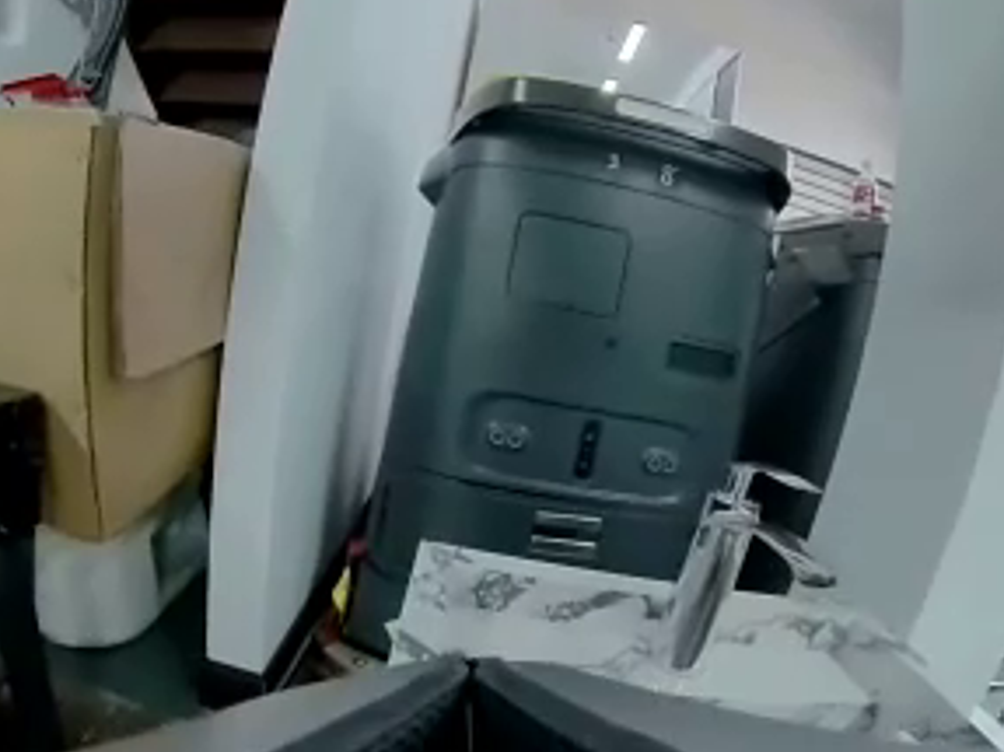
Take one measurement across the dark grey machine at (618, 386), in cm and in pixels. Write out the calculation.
True size ~ 52.5 cm
Endpoints: (404, 352), (746, 407)
Size in the image = sqrt((746 - 404)**2 + (407 - 352)**2) = 346 px
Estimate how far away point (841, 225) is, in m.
0.858
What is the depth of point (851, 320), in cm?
83.8
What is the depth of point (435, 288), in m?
0.762
